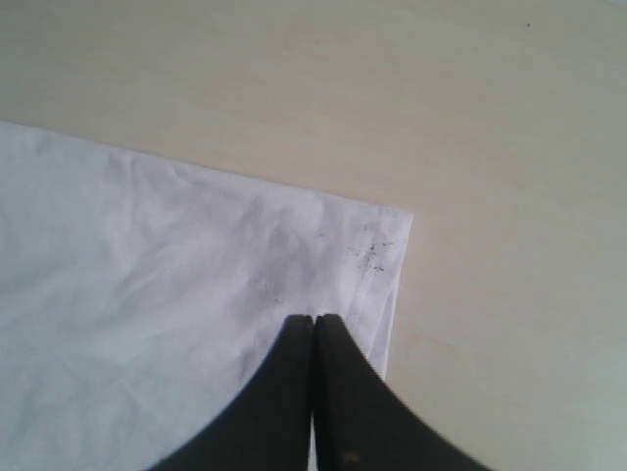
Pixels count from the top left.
### Report the depth value at point [489, 230].
a) 21.0 cm
b) 46.9 cm
c) 14.0 cm
d) 31.4 cm
d

### Going by depth from the camera, is point [527, 442] the nearer one relative to point [546, 33]?
a) Yes
b) No
a

### Pick the farther one: point [68, 256] or point [192, 455].
a) point [192, 455]
b) point [68, 256]
b

### Report the depth value at point [619, 225].
a) 22.3 cm
b) 32.0 cm
b

### Distance of point [182, 190] from the lens?
a) 55.0 cm
b) 30.6 cm
c) 17.1 cm
b

### dist point [192, 455] to point [182, 190]?
a) 47.8 cm
b) 165.9 cm
c) 25.7 cm
d) 89.1 cm
c

